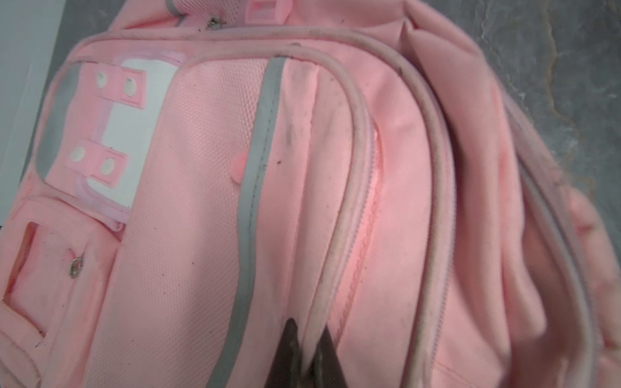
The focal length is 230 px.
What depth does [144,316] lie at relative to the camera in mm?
127

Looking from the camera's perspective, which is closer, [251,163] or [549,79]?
[251,163]

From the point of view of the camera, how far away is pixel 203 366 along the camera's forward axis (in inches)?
4.64

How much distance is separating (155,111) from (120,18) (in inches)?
5.88

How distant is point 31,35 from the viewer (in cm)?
35.9

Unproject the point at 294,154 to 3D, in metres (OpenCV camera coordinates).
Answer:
(-0.007, -0.016, 0.100)

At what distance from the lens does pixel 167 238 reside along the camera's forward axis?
0.424ft

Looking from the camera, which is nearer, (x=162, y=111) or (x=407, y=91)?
(x=407, y=91)

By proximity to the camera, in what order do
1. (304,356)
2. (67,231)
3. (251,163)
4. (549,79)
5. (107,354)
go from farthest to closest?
(67,231) > (549,79) > (107,354) > (251,163) > (304,356)

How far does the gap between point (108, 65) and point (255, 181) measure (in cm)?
18.3

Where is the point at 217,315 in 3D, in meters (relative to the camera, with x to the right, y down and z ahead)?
(-0.048, 0.059, 0.118)

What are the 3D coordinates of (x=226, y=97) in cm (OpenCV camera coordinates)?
(-4.4, -4.7, 12.1)

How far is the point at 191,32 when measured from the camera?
6.57 inches

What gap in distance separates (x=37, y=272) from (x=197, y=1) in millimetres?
254

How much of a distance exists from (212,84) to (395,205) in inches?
4.38

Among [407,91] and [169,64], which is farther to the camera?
[169,64]

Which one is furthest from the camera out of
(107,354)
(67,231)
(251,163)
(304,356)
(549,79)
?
(67,231)

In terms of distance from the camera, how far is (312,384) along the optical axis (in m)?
0.07

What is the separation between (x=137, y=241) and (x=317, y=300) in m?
0.12

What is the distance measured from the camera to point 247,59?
11.8 cm

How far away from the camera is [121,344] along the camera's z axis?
0.13m

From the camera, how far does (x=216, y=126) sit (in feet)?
0.40
